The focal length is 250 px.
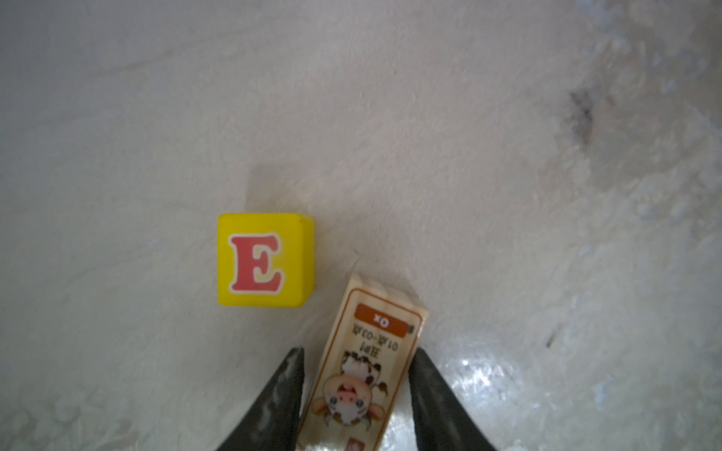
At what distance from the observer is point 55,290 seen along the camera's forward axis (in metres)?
0.107

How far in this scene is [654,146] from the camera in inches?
3.77

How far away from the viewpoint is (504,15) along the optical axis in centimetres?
9.8

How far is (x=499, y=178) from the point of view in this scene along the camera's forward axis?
0.099 metres

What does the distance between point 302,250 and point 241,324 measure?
0.151 feet

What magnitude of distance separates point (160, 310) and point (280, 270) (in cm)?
6.4

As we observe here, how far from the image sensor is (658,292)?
96 mm

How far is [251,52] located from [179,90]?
3.3 centimetres

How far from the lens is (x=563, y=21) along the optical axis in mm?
97

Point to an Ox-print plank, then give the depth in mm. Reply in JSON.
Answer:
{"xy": [367, 375], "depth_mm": 87}

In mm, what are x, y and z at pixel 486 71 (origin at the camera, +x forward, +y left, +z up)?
(99, -51, 55)

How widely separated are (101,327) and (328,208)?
106 millimetres

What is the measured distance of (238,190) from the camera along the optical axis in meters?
0.103

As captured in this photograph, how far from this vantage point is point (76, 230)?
10.7 centimetres

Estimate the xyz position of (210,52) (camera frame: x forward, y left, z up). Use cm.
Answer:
(10.4, 6.0, 6.5)
